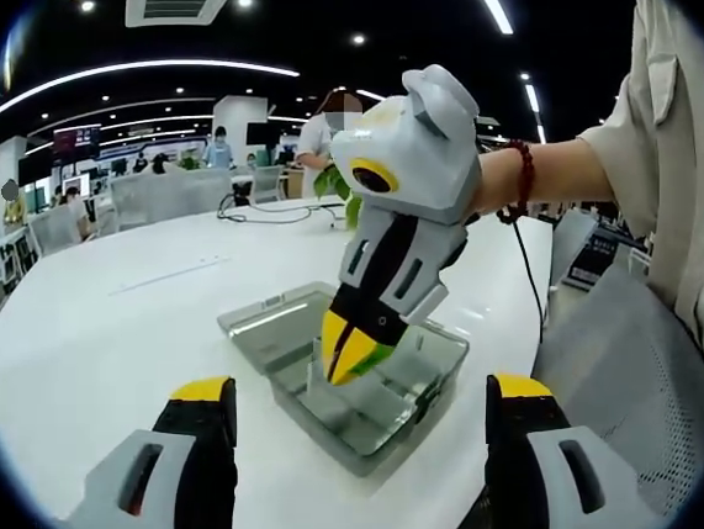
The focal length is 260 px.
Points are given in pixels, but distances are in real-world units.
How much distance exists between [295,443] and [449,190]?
0.21 m

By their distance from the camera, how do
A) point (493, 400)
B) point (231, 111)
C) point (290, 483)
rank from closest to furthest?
point (493, 400) < point (290, 483) < point (231, 111)

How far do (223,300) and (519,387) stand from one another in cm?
39.7

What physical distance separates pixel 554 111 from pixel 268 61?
16.498 ft

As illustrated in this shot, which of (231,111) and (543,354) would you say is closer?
(543,354)

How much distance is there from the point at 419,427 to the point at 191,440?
0.651 feet

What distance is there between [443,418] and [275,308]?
232 millimetres

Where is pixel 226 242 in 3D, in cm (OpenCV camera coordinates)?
(-33.3, -5.9, 63.1)

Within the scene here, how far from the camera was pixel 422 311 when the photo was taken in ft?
0.48

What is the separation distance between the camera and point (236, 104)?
14.066 feet

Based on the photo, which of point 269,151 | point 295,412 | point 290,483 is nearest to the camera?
point 290,483

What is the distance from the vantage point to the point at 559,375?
202mm

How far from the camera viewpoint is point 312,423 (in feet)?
0.54

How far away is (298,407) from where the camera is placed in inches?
6.62

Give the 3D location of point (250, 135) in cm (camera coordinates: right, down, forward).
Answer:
(-152.7, -194.0, 334.8)

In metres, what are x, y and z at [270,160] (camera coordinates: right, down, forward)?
(-1.264, -1.599, 3.661)

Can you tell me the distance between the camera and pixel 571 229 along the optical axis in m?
1.08

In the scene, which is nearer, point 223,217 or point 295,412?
point 295,412

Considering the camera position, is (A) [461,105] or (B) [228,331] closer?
(A) [461,105]

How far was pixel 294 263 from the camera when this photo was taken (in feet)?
1.72

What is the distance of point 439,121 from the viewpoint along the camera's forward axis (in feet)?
0.34

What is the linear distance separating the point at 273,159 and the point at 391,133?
4.12 metres

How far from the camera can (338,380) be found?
16.0 cm
